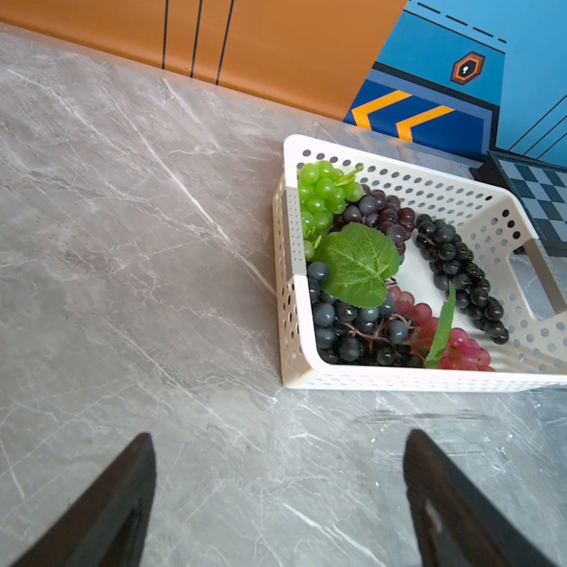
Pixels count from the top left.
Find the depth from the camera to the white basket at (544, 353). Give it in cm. 34.9
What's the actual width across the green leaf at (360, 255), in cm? 6.7
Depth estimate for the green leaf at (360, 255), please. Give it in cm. 29.7
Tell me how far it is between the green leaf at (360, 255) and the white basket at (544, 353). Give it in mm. 226
